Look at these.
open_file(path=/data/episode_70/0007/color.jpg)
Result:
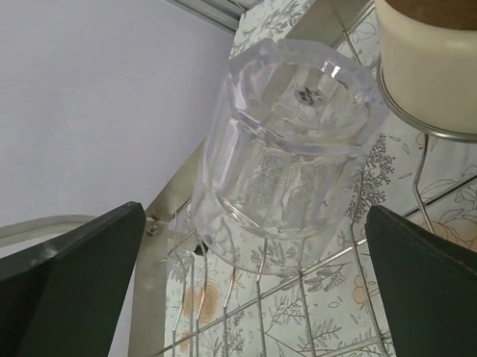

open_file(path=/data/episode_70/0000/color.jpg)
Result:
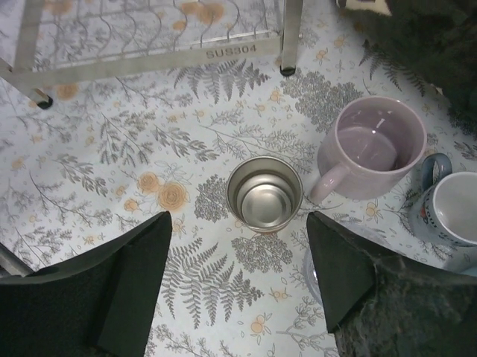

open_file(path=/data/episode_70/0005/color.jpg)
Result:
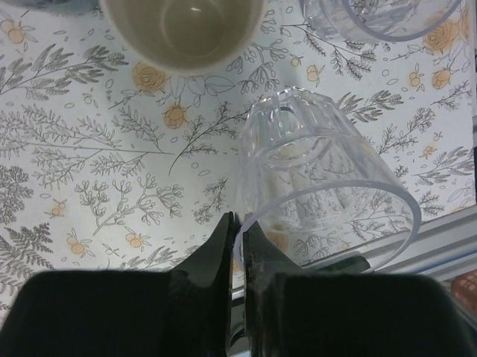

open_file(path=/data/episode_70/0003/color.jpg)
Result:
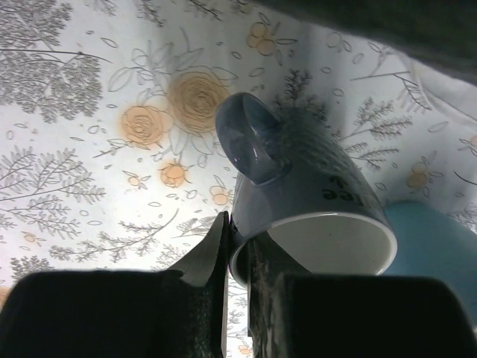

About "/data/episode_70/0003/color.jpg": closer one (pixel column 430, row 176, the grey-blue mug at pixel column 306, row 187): the grey-blue mug at pixel column 306, row 187
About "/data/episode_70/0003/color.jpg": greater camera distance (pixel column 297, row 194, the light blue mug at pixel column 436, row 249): the light blue mug at pixel column 436, row 249
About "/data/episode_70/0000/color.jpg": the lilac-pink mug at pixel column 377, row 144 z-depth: 37 centimeters
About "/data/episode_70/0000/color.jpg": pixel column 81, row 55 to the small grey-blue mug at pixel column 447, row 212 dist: 58 centimeters
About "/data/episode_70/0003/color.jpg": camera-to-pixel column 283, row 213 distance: 10 centimeters
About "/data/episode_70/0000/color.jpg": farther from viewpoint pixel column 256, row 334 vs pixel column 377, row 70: pixel column 377, row 70
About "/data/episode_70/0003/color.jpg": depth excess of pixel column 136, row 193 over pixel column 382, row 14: 7 centimeters
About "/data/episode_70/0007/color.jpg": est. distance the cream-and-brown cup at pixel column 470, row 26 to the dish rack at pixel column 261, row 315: 25 centimeters
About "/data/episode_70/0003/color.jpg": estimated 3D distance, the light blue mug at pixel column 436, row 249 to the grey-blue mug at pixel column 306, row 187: 11 centimeters
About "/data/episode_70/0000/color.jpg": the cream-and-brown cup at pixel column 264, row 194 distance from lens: 36 centimeters
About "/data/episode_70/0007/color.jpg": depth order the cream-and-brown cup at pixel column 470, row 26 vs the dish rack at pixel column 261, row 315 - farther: the dish rack
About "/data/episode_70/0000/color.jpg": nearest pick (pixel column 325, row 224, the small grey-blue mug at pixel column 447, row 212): pixel column 325, row 224
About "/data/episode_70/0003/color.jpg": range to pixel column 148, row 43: 16 centimeters
